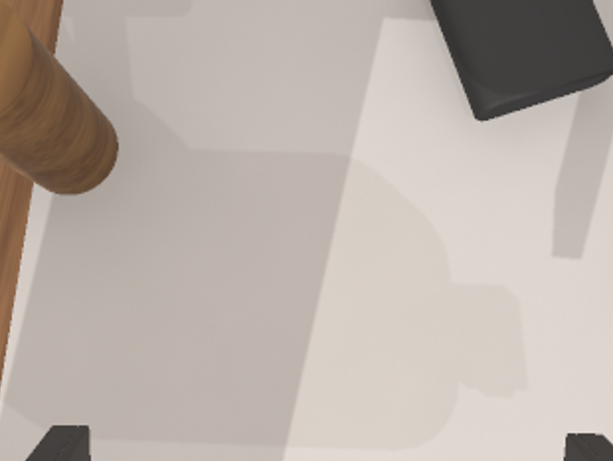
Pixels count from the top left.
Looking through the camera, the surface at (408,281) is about 183 mm away.
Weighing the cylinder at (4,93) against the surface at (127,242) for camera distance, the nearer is the cylinder at (4,93).
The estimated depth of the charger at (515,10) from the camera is 181 mm.
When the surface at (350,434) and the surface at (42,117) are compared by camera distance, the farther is the surface at (350,434).
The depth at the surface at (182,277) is 183 mm.
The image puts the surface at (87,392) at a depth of 177 mm.
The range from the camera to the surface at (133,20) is 196 mm.
